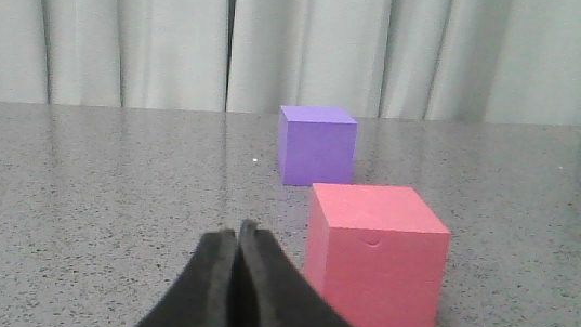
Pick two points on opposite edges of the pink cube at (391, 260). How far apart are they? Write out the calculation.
True size ≈ 7.6 cm
Opposite edges: (306, 253), (444, 265)
Size in pixels = √((444 − 306)² + (265 − 253)²) = 139 px
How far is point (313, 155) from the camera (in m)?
0.466
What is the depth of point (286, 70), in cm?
73.6
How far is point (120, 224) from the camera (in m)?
0.386
